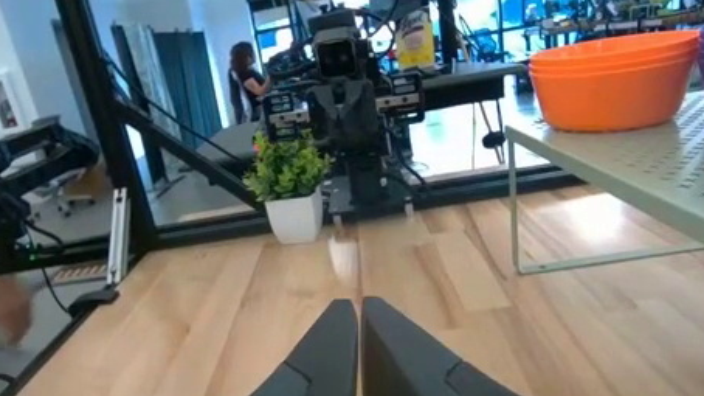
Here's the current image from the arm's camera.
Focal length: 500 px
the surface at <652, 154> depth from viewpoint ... 33 centimetres
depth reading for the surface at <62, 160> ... 84 centimetres
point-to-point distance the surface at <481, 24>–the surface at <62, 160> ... 332 centimetres
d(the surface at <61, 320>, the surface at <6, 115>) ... 382 centimetres
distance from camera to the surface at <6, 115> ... 360 centimetres
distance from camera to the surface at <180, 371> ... 44 centimetres
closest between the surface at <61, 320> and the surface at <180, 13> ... the surface at <61, 320>
